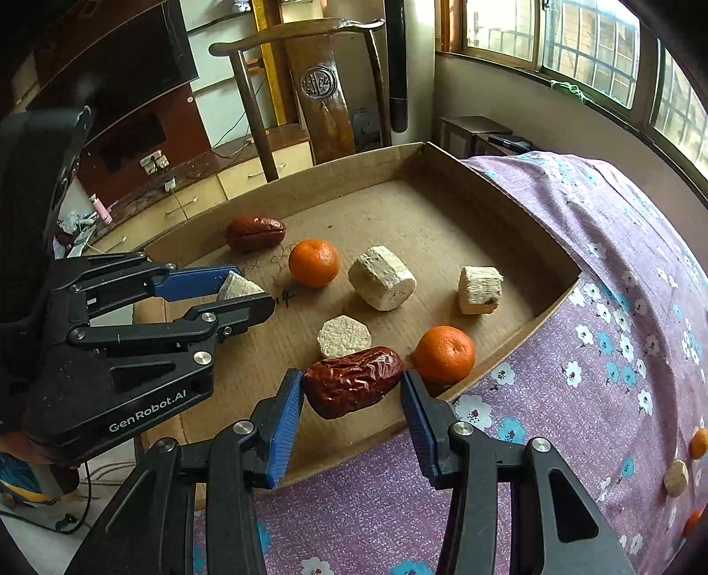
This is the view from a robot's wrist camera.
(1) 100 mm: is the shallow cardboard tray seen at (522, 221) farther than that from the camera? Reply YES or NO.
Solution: YES
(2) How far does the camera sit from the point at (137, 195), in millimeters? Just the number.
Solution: 1321
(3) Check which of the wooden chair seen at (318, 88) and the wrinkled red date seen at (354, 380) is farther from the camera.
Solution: wooden chair
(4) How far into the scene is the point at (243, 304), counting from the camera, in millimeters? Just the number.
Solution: 135
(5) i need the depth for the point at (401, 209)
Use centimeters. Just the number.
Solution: 23
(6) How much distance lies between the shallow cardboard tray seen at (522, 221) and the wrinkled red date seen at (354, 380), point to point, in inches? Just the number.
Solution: 8
